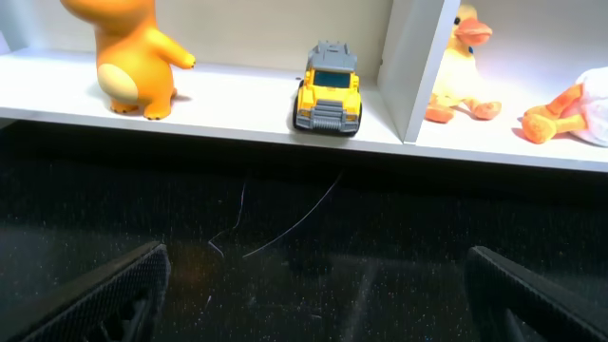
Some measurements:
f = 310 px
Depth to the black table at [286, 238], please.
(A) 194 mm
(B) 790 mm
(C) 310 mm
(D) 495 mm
C
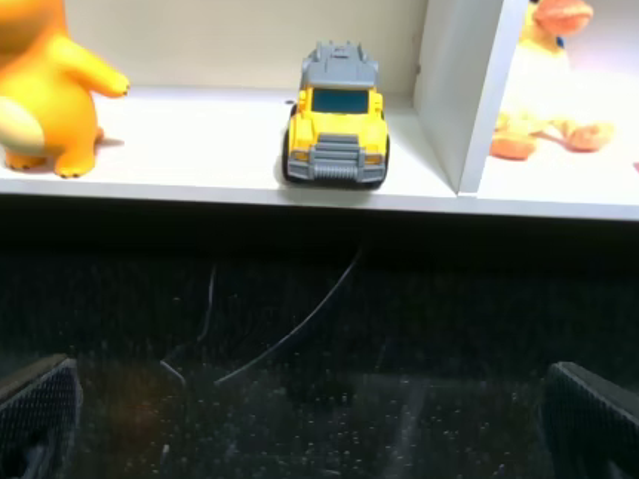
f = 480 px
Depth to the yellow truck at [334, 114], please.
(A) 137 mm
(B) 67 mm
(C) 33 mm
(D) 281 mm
D
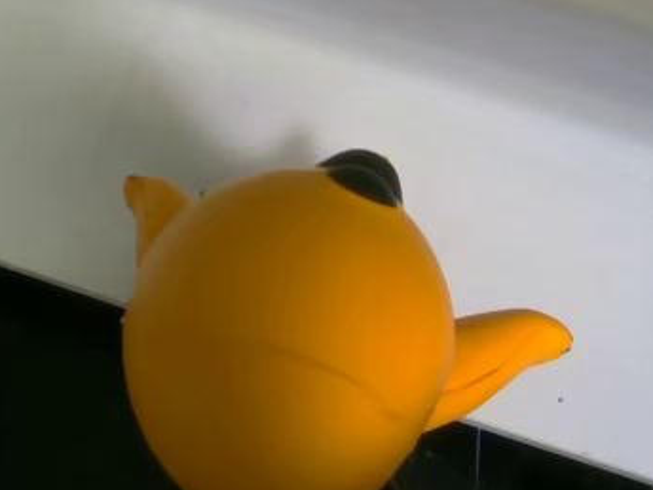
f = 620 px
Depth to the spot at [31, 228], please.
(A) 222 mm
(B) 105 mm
A
